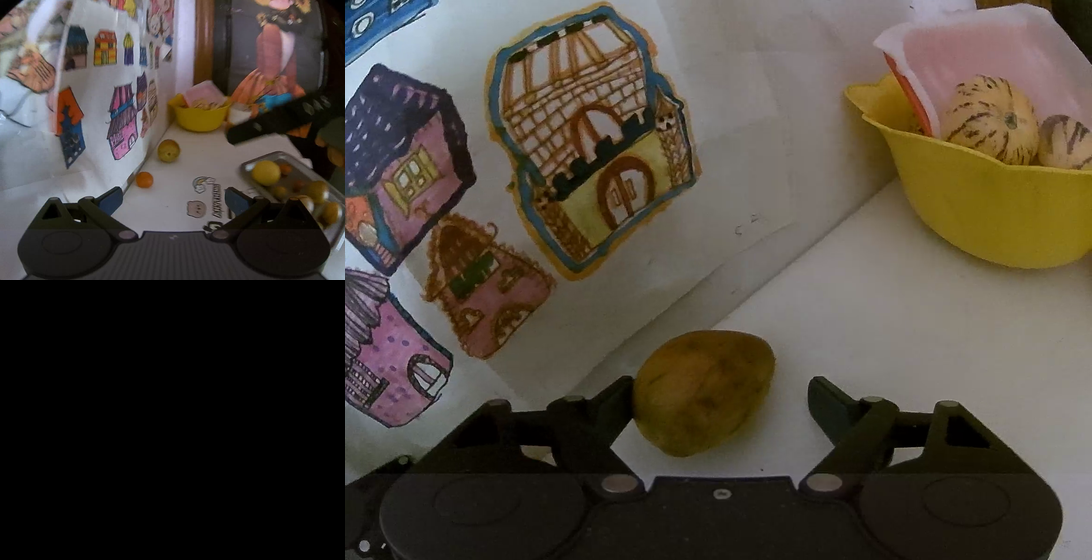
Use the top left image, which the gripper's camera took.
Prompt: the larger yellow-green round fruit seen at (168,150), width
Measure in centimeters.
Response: 5.2

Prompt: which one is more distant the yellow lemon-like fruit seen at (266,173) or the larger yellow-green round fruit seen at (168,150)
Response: larger yellow-green round fruit

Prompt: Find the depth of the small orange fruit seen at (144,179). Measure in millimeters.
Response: 286

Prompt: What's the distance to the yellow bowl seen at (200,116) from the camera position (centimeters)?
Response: 46.7

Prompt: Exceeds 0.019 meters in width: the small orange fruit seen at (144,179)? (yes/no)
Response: Yes

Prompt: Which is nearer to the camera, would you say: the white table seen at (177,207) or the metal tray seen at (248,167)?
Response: white table

